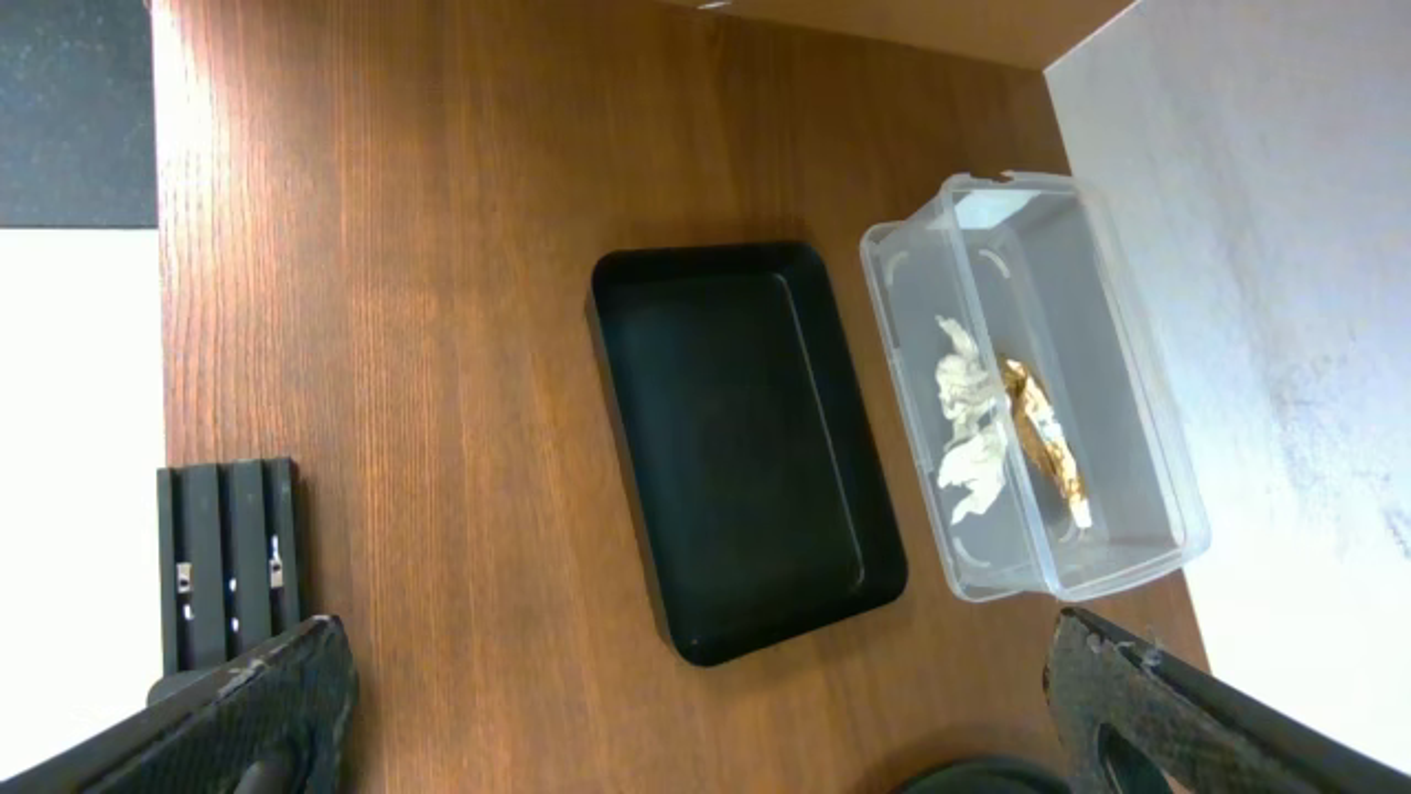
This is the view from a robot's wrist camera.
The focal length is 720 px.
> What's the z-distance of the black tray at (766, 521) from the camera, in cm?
50.9 cm, roughly.
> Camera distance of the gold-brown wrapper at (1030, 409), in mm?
Around 603 mm.
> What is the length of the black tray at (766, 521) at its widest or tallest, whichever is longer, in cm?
28.1 cm end to end.
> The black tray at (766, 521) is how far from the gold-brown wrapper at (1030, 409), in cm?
About 26.2 cm, straight-line.
